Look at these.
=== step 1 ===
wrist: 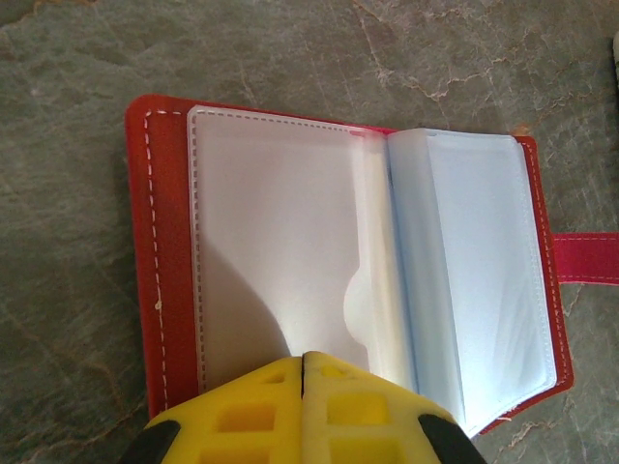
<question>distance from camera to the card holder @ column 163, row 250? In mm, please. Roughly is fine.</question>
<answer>77 mm</answer>
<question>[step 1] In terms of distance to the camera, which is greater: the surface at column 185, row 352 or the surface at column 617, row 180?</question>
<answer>the surface at column 617, row 180</answer>
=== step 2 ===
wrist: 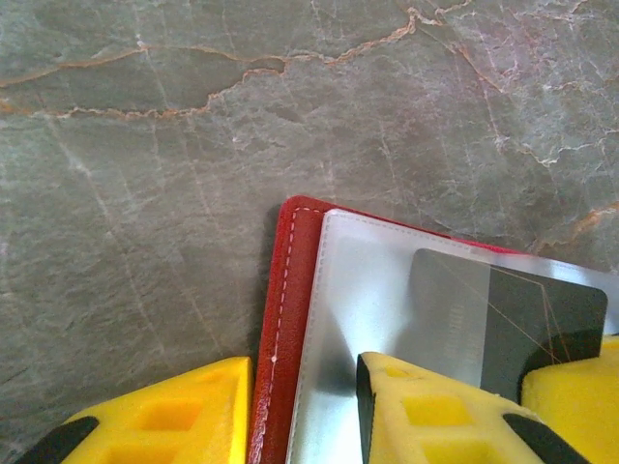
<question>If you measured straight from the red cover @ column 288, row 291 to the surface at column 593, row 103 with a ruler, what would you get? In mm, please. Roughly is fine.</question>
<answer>163 mm</answer>
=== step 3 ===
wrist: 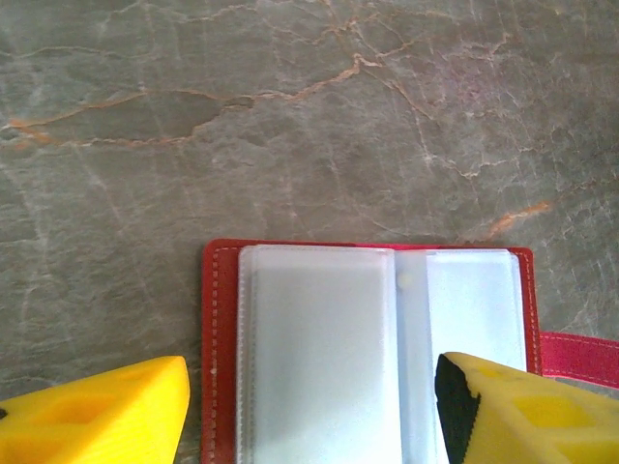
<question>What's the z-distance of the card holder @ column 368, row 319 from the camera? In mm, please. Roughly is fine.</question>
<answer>133 mm</answer>
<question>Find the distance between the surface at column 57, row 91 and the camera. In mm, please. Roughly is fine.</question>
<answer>112 mm</answer>
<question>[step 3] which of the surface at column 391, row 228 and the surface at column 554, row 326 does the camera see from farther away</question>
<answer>the surface at column 554, row 326</answer>
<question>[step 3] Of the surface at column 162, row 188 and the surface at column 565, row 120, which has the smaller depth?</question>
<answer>the surface at column 162, row 188</answer>
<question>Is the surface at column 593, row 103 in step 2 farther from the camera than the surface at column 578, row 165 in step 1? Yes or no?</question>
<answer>no</answer>
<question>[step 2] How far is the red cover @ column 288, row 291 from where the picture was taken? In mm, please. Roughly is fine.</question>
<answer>94 mm</answer>
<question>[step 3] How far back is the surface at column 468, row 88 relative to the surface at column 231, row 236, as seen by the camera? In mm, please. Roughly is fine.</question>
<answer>61 mm</answer>
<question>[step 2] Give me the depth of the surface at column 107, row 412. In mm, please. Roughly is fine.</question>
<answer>66 mm</answer>
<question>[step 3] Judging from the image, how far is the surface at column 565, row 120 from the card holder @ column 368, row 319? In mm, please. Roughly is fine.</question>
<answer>190 mm</answer>
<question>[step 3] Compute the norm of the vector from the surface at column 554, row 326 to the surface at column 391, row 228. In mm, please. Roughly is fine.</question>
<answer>116 mm</answer>
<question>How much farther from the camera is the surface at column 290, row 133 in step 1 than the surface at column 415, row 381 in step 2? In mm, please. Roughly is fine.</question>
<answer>21 mm</answer>
